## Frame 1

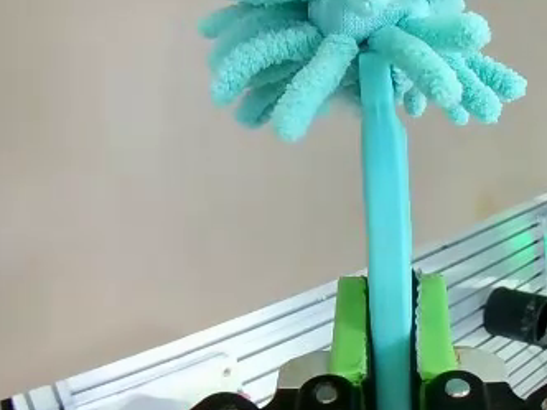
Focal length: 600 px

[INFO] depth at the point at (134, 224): 44 centimeters
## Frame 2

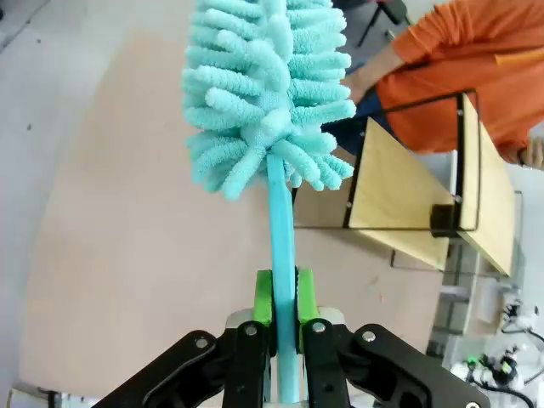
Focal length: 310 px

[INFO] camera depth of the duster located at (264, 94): 12 centimeters
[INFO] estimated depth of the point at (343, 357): 10 centimeters
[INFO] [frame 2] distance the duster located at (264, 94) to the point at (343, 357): 10 centimeters
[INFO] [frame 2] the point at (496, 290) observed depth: 190 centimeters
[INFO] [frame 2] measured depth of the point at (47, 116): 37 centimeters
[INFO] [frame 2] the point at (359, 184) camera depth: 49 centimeters
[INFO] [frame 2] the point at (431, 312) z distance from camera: 99 centimeters
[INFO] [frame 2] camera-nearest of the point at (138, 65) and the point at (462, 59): The point at (138, 65)
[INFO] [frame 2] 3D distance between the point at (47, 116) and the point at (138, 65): 17 centimeters
